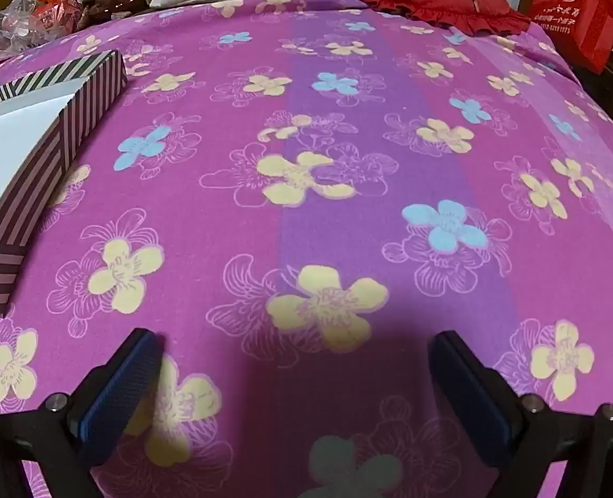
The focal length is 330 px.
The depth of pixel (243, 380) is 10.7 centimeters.
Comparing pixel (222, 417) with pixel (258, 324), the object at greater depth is pixel (258, 324).
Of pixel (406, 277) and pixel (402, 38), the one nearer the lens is pixel (406, 277).
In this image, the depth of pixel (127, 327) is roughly 11.4 centimeters.
